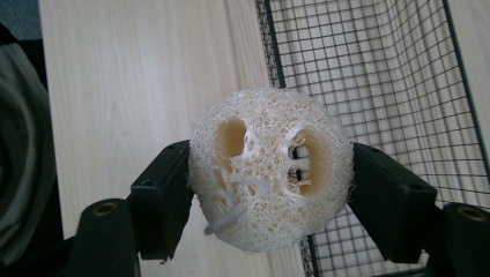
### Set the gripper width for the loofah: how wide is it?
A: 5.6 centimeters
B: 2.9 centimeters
A: 5.6 centimeters

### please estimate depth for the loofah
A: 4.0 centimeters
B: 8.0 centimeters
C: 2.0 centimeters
B: 8.0 centimeters

